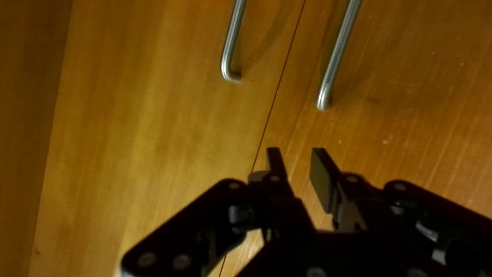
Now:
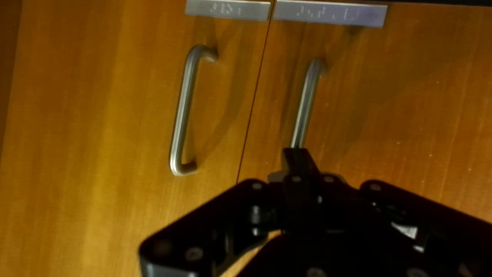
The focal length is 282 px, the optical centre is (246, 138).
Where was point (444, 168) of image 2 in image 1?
[474, 75]
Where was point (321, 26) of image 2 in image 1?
out of view
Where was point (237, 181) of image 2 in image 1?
[278, 88]
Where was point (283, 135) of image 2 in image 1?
[325, 46]
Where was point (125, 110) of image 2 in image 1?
[178, 25]
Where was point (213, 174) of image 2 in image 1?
[256, 83]
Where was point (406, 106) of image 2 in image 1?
[447, 17]
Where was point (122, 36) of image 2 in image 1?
out of view
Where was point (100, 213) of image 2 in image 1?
[150, 118]
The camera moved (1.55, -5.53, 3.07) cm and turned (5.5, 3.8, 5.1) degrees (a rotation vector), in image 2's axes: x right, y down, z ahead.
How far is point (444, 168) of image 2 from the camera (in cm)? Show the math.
Same point in image 1: (474, 75)
Lens distortion: small
Corrected for the turn = (474, 75) rotated by (-5.5, -3.8, -5.1) degrees = (436, 87)
Parallax in y = 87 − 168 = -81 px
Pixels from centre = 87 − 138 = -51 px
Depth = (focal length × move down − pixels from centre × move ahead) ÷ parallax = (282 × (-5.53) − (-51) × 3.07) ÷ (-81) = (-1559.46 − (-156.57)) ÷ (-81) = -1402.89 ÷ (-81) = 17.3 cm
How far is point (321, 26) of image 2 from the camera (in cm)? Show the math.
Same point in image 1: out of view, so can't triangulate
Estimated depth ≈ 20.0 cm
